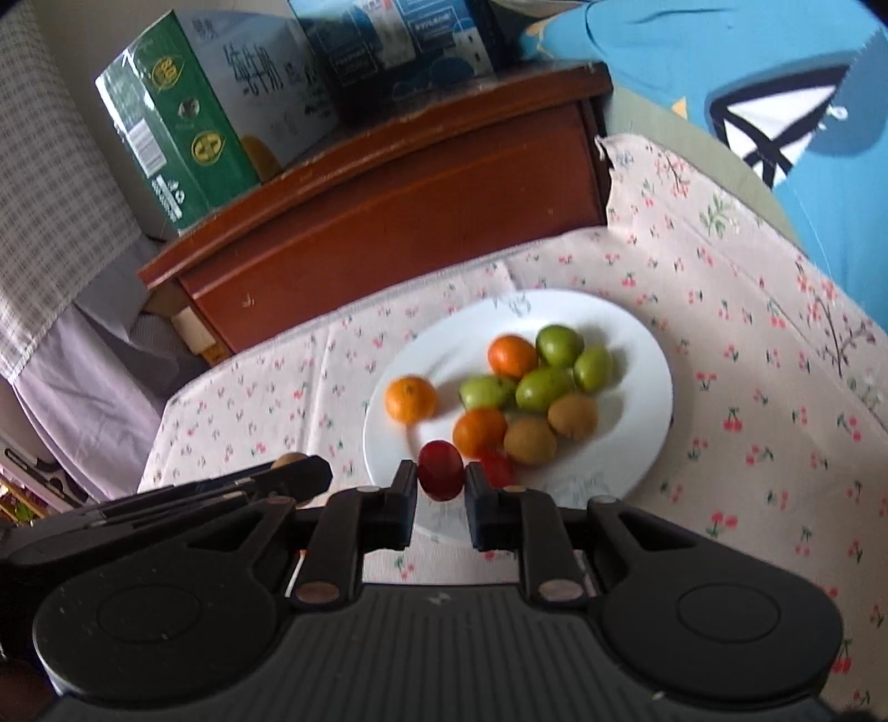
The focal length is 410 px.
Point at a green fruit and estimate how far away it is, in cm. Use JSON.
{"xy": [559, 344], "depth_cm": 25.3}
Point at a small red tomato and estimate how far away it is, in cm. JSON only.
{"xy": [442, 475], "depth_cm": 13.9}
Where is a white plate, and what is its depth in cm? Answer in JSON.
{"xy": [448, 352], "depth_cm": 31.8}
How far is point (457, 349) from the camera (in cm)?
31.7
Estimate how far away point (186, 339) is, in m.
0.55
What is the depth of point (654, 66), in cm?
19.0
